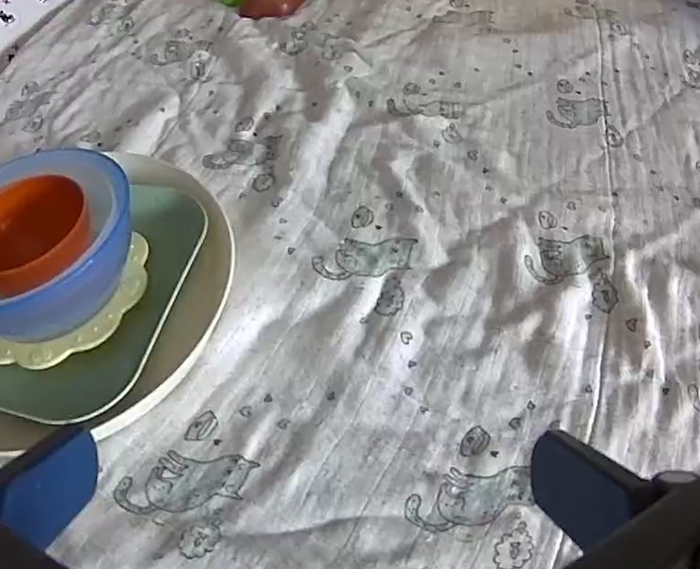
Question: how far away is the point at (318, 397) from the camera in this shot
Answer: 27 centimeters

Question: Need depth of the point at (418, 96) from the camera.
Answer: 41 centimeters

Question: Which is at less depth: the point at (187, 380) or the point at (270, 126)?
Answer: The point at (187, 380)

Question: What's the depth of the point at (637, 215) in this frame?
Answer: 34 centimeters

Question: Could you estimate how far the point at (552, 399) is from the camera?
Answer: 27 centimeters

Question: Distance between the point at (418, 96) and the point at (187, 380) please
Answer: 24 centimeters

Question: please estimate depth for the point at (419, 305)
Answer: 30 centimeters

